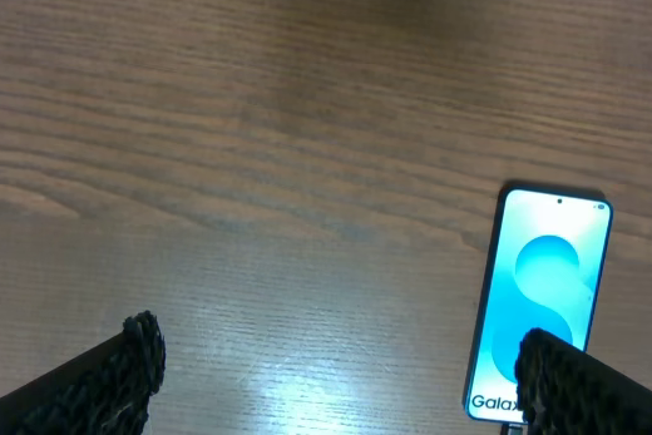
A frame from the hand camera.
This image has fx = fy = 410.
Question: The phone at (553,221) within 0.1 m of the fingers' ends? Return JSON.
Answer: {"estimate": false}

